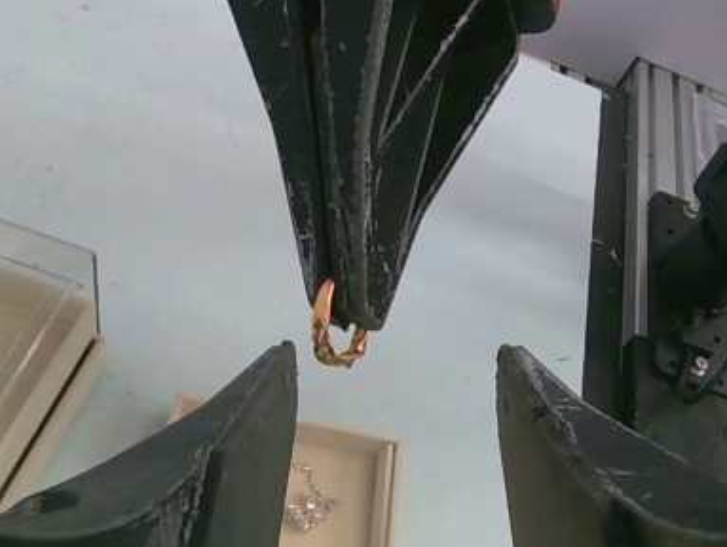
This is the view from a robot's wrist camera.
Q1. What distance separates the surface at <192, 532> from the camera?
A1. The surface at <192, 532> lies at roughly 7.8 cm from the camera.

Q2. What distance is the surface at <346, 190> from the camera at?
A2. From the lens, the surface at <346, 190> is about 14.3 cm away.

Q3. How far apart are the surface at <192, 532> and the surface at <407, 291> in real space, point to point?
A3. The surface at <407, 291> lies at a distance from the surface at <192, 532> of about 46.1 cm.

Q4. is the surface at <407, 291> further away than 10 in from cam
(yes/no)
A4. Yes

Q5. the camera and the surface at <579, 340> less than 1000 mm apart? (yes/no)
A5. Yes

